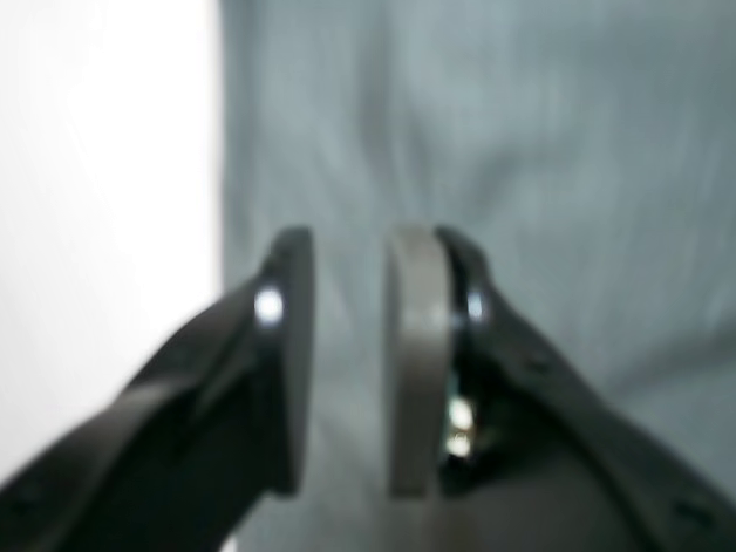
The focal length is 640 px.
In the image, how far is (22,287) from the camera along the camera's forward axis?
25.2cm

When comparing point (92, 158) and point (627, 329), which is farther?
point (92, 158)

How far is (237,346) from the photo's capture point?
0.088 meters

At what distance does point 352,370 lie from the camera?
194 millimetres

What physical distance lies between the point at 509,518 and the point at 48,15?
25.0cm

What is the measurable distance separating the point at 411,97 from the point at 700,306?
9.4 centimetres

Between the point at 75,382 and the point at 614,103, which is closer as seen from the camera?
the point at 614,103

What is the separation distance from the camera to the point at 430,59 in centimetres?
18.3

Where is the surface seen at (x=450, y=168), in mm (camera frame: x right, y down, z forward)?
(23, -30, 181)

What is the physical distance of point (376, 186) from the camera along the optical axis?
19.0 centimetres

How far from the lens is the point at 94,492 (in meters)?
0.062

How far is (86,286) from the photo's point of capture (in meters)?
0.238

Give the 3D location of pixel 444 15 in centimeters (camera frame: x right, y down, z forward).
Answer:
(2.1, -7.2, 18.0)

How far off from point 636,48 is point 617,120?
0.056 ft

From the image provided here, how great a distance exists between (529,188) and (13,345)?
21.1 cm

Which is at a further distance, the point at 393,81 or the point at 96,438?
the point at 393,81

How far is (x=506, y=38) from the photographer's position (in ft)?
0.568

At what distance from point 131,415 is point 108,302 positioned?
173mm

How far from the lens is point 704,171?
155 mm

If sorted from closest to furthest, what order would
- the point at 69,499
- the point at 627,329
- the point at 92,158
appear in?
the point at 69,499, the point at 627,329, the point at 92,158

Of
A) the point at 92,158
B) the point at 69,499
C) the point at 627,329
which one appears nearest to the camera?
the point at 69,499

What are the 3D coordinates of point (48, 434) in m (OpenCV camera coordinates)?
(-0.126, 0.063, 0.246)

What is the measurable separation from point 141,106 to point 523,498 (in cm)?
19.7
